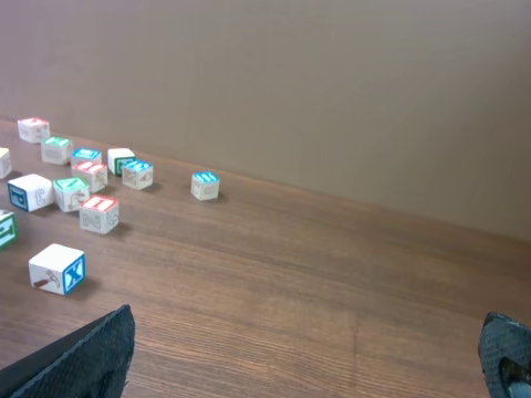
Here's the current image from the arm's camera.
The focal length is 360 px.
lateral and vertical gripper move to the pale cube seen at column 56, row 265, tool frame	left 215 millimetres / down 108 millimetres
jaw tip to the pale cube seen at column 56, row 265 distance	300 millimetres
